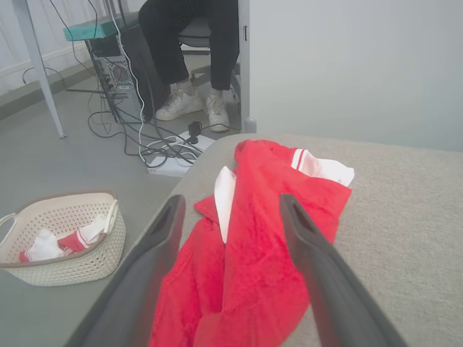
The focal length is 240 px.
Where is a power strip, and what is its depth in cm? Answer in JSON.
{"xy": [172, 169], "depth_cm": 102.1}
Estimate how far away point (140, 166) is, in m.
1.120
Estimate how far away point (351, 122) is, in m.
0.658
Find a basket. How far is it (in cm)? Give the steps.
Position in the image: (59, 213)
Edge pixels: (52, 196), (61, 285)
Apparent size = √((61 - 52)² + (285 - 196)²) = 89 px
Actual size ≈ 25.8 cm
Depth = focal length · actual size / apparent size = 240 · 25.8 / 89 = 69.6 cm
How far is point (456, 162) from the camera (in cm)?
36.4
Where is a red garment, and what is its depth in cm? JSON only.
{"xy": [233, 302], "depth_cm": 17.4}
